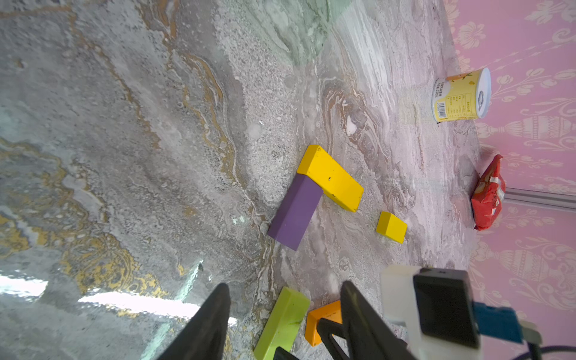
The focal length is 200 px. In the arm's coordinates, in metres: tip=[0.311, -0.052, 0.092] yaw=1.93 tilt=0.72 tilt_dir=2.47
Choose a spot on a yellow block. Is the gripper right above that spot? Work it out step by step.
Yellow block: pixel (330, 178)
Where the gripper would land: (224, 235)
Error right in the picture ≈ 0.102 m
Error up in the picture ≈ 0.036 m
Picture right, in the arm's axes = (cos(yaw), sin(yaw)) = (cos(1.93), sin(1.93)) = (-0.352, 0.936)
Picture up, in the arm's axes = (-sin(yaw), cos(yaw)) = (-0.936, -0.352)
Move = error right × picture right + error up × picture up = 0.102 × (-0.352, 0.936) + 0.036 × (-0.936, -0.352) = (-0.070, 0.083) m
New position = tip + move = (0.311, -0.052) + (-0.070, 0.083) = (0.241, 0.031) m
Distance to move = √((-0.070)² + 0.083²) = 0.109 m
Lined up (within 0.02 m)? 0.109 ≥ 0.02, so no
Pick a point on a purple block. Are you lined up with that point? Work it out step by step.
Purple block: pixel (296, 211)
Where the gripper would land: (224, 235)
Error right in the picture ≈ 0.059 m
Error up in the picture ≈ 0.011 m
Picture right, in the arm's axes = (cos(yaw), sin(yaw)) = (cos(1.93), sin(1.93)) = (-0.352, 0.936)
Picture up, in the arm's axes = (-sin(yaw), cos(yaw)) = (-0.936, -0.352)
Move = error right × picture right + error up × picture up = 0.059 × (-0.352, 0.936) + 0.011 × (-0.936, -0.352) = (-0.031, 0.051) m
New position = tip + move = (0.311, -0.052) + (-0.031, 0.051) = (0.280, -0.001) m
Distance to move = √((-0.031)² + 0.051²) = 0.060 m
Lined up (within 0.02 m)? 0.060 ≥ 0.02, so no
